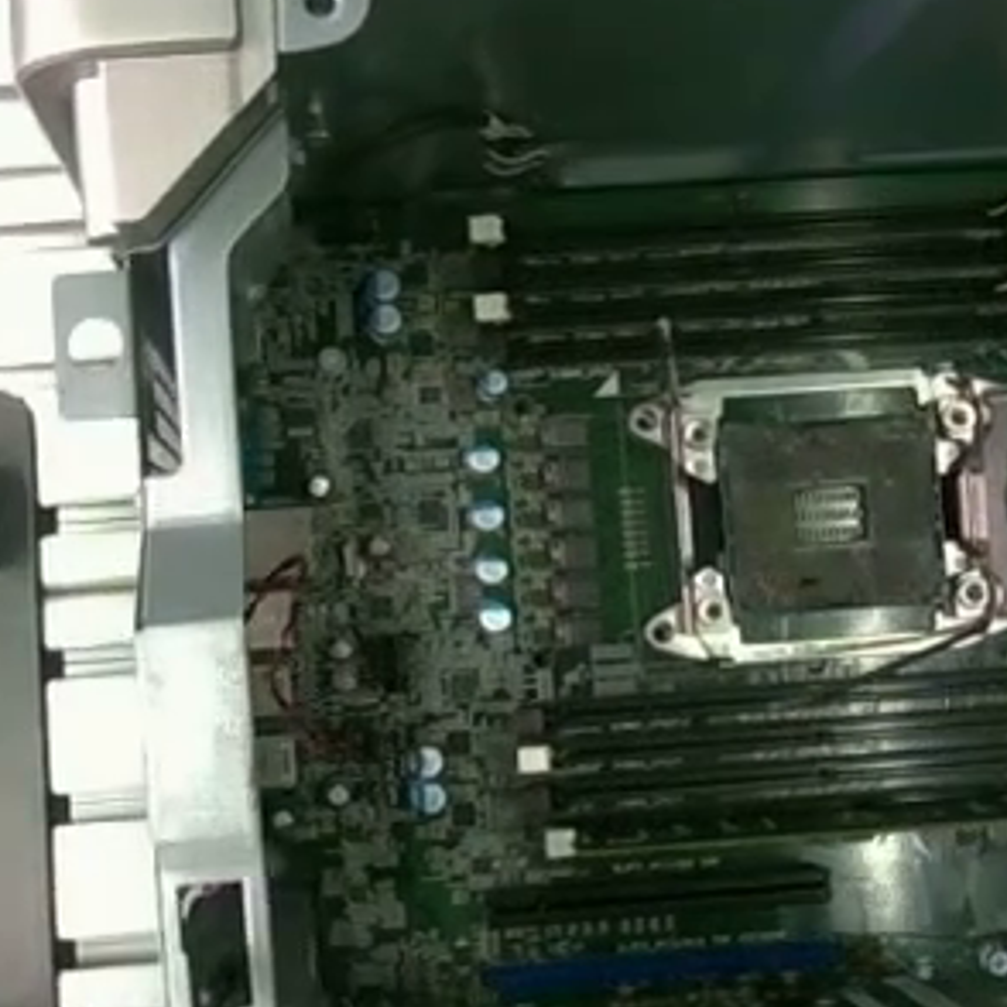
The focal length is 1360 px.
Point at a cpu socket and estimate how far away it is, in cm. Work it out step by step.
Location: (837, 505)
Endpoints: (679, 524), (987, 504)
Apparent size = sqrt((987 - 679)^2 + (524 - 504)^2) = 309 px
True size: about 8.0 cm
Depth = focal length * true size / apparent size = 1360 * 8.0 / 309 = 35.2 cm
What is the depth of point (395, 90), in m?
0.281
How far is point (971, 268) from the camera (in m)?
0.361
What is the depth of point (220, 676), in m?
0.206
